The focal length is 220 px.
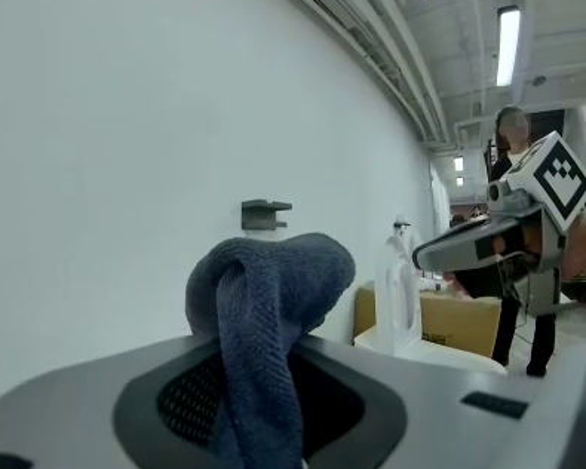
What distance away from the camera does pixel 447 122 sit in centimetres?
313.6

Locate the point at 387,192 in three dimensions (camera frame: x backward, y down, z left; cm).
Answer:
(-196.5, -37.0, -85.7)

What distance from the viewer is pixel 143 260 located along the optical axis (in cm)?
49.9

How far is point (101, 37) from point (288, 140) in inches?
31.24

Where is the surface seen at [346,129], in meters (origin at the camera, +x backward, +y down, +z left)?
(-1.399, -0.681, -0.366)

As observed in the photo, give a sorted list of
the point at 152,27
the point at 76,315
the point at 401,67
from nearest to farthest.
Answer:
the point at 76,315
the point at 152,27
the point at 401,67

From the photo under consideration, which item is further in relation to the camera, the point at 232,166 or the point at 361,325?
the point at 361,325

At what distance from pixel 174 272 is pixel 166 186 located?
0.805 feet

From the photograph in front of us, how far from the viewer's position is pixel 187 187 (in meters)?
0.598

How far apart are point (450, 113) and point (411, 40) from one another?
225.1 centimetres

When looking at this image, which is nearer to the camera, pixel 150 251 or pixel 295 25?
pixel 150 251

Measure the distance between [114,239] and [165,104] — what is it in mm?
420

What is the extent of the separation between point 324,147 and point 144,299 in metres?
1.087

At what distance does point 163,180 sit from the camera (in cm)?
54.1

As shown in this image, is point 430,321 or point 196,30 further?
point 430,321

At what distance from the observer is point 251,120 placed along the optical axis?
0.789 meters

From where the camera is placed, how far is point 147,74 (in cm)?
48.0

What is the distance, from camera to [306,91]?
1078 mm

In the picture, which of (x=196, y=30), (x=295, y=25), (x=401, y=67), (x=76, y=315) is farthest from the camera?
(x=401, y=67)

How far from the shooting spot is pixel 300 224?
39.25 inches

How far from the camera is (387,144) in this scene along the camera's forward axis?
2075mm

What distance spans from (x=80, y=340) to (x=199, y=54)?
959 mm

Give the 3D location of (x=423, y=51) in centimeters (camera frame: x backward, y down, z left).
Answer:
(-190.6, -195.0, -151.5)
